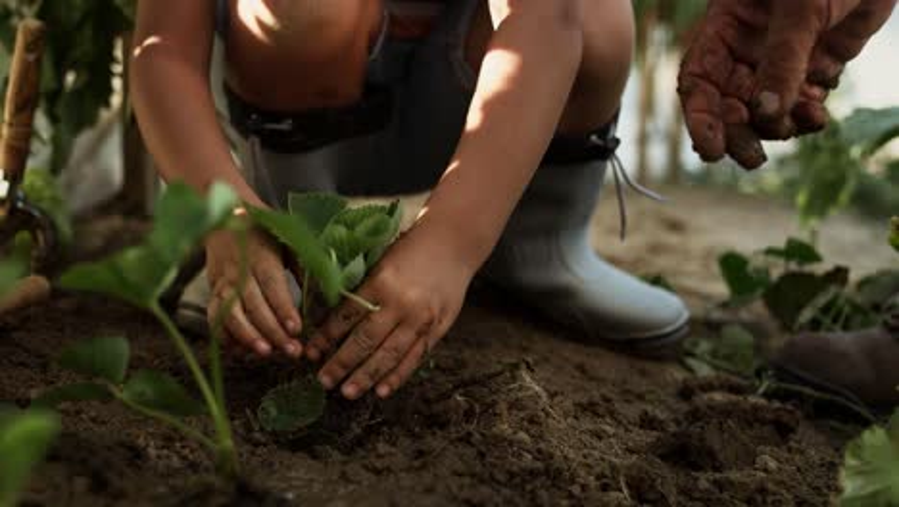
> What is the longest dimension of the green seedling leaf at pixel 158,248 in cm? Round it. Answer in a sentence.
I'd guess 10 centimeters.
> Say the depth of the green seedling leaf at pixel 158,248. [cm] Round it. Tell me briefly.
Close to 89 centimeters.
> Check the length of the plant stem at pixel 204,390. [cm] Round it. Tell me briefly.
around 10 centimeters
